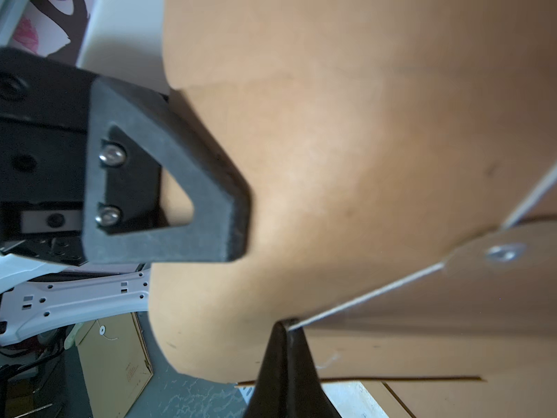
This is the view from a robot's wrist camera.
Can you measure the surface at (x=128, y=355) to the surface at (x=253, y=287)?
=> 31.0 in
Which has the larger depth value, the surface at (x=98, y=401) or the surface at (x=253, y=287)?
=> The surface at (x=98, y=401)
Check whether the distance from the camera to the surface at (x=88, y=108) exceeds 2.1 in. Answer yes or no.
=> Yes
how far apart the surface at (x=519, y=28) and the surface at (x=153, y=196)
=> 4.2 in
